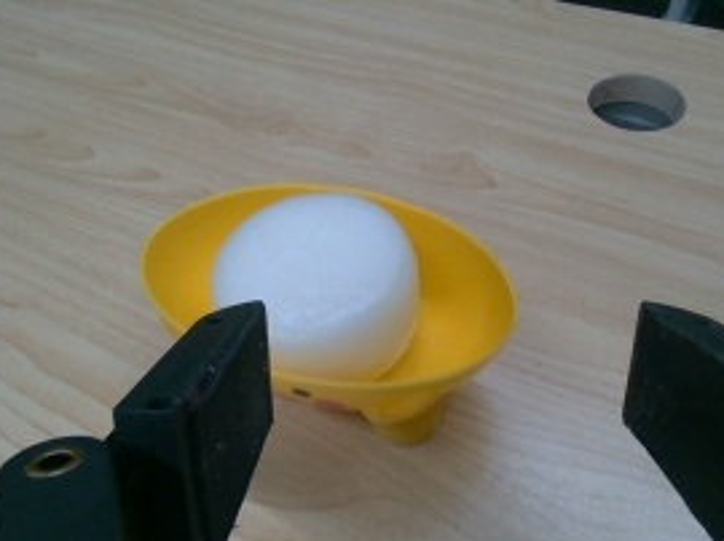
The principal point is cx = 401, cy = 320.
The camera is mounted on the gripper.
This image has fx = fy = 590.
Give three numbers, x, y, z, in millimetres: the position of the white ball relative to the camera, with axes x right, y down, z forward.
[-25, -19, 175]
